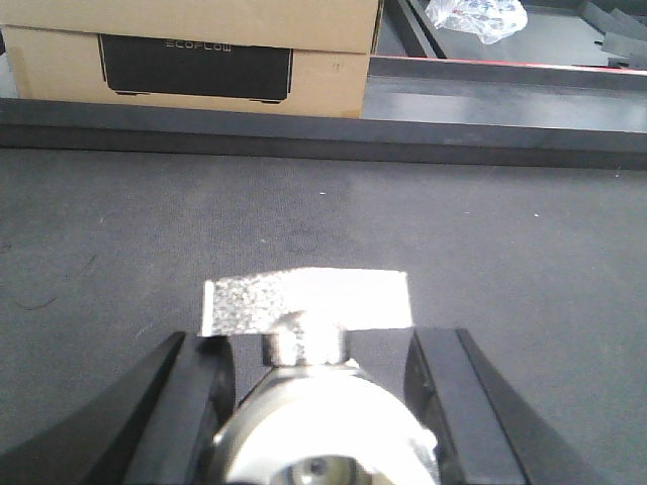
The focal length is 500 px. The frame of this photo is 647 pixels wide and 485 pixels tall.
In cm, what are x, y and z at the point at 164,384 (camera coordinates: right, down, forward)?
(-2.8, 3.1, 9.4)

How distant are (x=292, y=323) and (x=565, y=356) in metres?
0.561

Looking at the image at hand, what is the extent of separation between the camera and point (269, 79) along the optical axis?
0.701m

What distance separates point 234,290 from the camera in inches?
4.13

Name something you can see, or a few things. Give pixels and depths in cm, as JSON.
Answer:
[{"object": "flat lever handle", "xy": [305, 293], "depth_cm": 10.5}, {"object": "black label panel", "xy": [191, 45], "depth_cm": 65.8}]

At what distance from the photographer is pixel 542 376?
1.770 feet

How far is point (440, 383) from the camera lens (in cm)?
9.2

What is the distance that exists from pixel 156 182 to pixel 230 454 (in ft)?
2.114

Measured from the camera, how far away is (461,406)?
3.37 inches

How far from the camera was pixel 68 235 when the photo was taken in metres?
0.606

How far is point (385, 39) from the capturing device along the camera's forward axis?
1417 millimetres

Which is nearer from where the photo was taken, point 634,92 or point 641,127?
point 641,127

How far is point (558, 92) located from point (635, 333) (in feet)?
1.943

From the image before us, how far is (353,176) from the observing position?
75.5 cm

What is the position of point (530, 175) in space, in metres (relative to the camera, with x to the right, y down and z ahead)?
(0.352, -0.073, 0.810)

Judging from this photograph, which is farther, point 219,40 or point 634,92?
point 634,92

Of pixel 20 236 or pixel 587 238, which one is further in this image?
pixel 587 238

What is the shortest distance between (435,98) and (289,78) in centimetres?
29.5
